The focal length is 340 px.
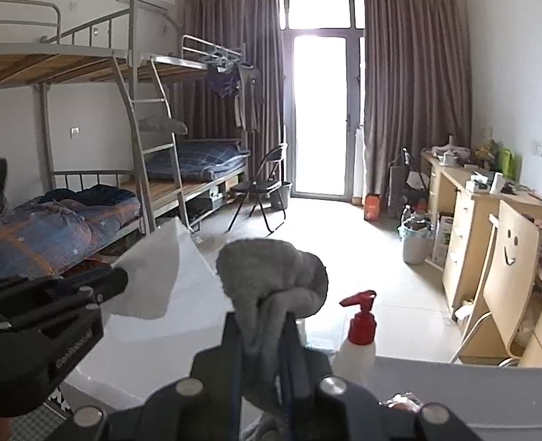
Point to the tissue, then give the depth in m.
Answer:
(153, 279), 0.221 m

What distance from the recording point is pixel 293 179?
4014 millimetres

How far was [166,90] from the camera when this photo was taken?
11.943 feet

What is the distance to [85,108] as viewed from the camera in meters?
2.552

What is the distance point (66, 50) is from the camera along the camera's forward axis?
1.269 metres

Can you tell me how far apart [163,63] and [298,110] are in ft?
6.629

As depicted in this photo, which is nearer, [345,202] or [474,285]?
[474,285]

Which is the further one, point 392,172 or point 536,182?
point 392,172

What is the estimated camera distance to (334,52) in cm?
346.8

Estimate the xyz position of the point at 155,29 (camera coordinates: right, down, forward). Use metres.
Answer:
(-1.314, -2.233, 3.283)

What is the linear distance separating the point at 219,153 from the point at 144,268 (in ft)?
11.153

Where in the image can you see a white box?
[149,355]

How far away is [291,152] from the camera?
3.874 m

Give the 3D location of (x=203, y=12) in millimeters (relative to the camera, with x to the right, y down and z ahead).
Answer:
(-809, -2580, 3511)

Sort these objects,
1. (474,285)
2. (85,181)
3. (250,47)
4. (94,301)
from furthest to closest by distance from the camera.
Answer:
(250,47) → (85,181) → (474,285) → (94,301)

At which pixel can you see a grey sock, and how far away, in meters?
(274,272), 0.113 meters

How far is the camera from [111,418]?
0.206 feet

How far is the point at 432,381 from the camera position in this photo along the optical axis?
0.416 metres

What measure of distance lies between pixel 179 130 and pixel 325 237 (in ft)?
5.182

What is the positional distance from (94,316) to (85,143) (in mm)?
3026

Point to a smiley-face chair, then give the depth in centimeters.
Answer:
(512, 272), 90.2 centimeters
